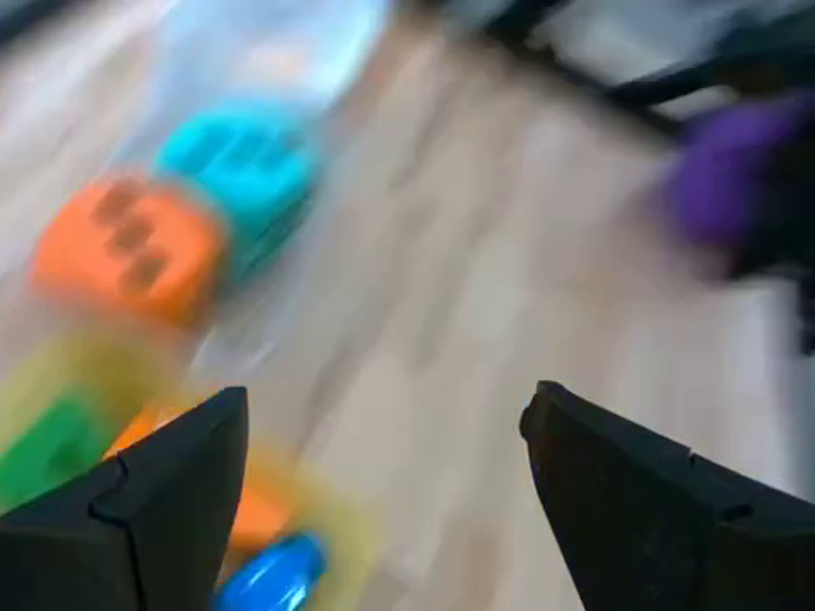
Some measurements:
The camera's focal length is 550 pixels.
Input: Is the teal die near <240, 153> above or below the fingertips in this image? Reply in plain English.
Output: The teal die near <240, 153> appears above the fingertips in the image.
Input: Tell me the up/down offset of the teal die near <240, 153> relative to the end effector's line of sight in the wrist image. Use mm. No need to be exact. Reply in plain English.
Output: Roughly 33 mm up.
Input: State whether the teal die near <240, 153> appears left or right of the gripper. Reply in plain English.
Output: Left, judging by the image.
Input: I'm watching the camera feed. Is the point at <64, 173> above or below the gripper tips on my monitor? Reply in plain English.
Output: In the photo, the point at <64, 173> is above the gripper tips.
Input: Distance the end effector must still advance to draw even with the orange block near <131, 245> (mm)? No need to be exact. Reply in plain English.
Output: Roughly 163 mm.
